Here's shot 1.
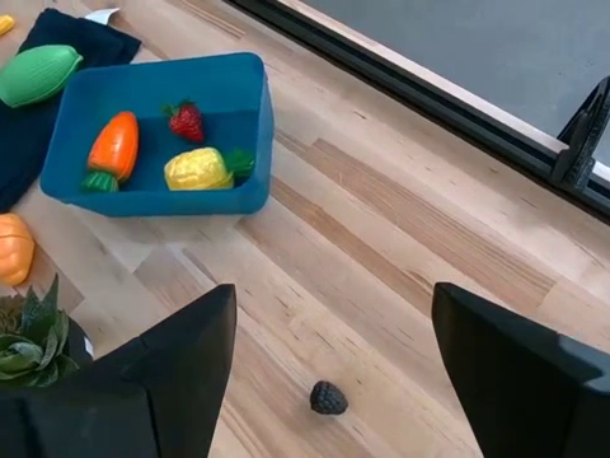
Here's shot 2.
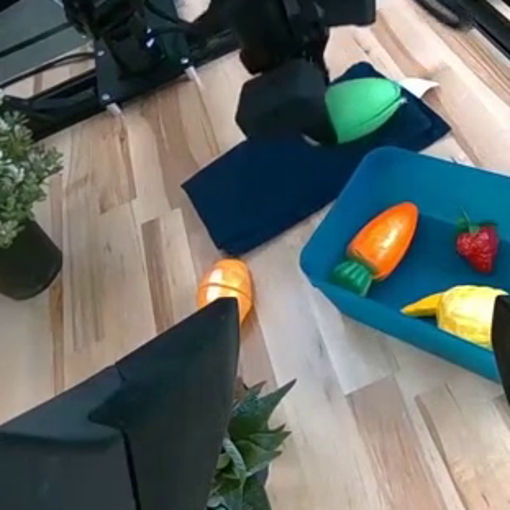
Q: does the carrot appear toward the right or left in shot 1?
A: left
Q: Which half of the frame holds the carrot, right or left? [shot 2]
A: right
